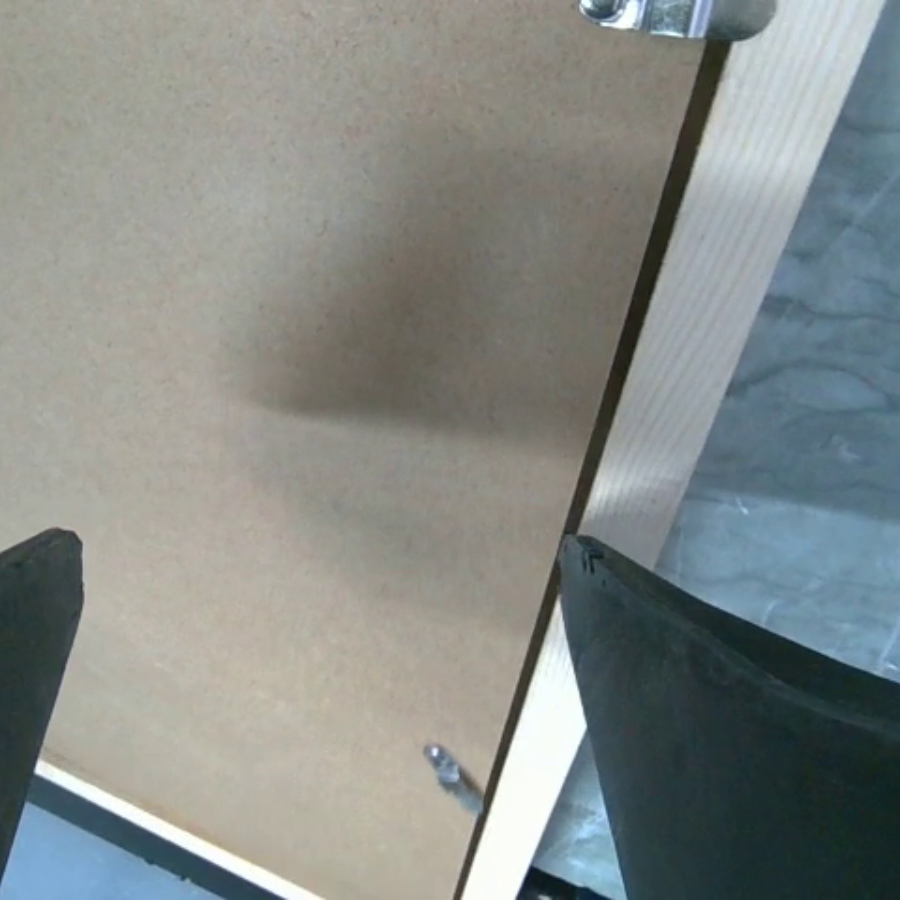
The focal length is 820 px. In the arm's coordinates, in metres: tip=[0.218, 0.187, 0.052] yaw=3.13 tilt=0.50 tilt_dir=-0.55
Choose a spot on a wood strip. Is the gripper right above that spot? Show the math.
Wood strip: pixel (788, 66)
Where the gripper would land: (381, 460)
Error right in the image ≈ 0.055 m
Error up in the image ≈ 0.082 m
Image right, in the arm's axes = (cos(yaw), sin(yaw)) = (cos(3.13), sin(3.13)) = (-1.000, 0.012)
Image up, in the arm's axes = (-sin(yaw), cos(yaw)) = (-0.012, -1.000)
Move = error right × image right + error up × image up = 0.055 × (-1.000, 0.012) + 0.082 × (-0.012, -1.000) = (-0.056, -0.081) m
New position = tip + move = (0.218, 0.187) + (-0.056, -0.081) = (0.162, 0.106) m
Length of the move = √((-0.056)² + (-0.081)²) = 0.098 m
Lined up (within 0.02 m)? 0.098 ≥ 0.02, so no
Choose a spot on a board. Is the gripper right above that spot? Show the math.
Board: pixel (149, 280)
Where the gripper would land: (381, 460)
Error right in the image ≈ -0.053 m
Error up in the image ≈ 0.031 m
Image right, in the arm's axes = (cos(yaw), sin(yaw)) = (cos(3.13), sin(3.13)) = (-1.000, 0.012)
Image up, in the arm's axes = (-sin(yaw), cos(yaw)) = (-0.012, -1.000)
Move = error right × image right + error up × image up = -0.053 × (-1.000, 0.012) + 0.031 × (-0.012, -1.000) = (0.053, -0.032) m
New position = tip + move = (0.218, 0.187) + (0.053, -0.032) = (0.271, 0.155) m
Length of the move = √(0.053² + (-0.032)²) = 0.062 m
Lined up (within 0.02 m)? 0.062 ≥ 0.02, so no
